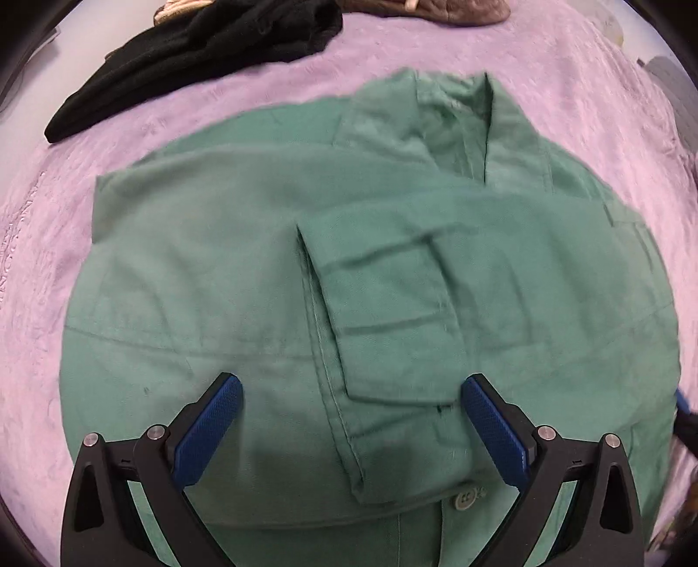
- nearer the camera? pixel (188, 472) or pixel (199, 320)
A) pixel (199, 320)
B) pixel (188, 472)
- B) pixel (188, 472)
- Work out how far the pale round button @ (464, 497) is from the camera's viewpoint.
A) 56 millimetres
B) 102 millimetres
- B) 102 millimetres
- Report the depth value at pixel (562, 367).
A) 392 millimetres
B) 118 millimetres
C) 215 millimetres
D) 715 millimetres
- B) 118 millimetres
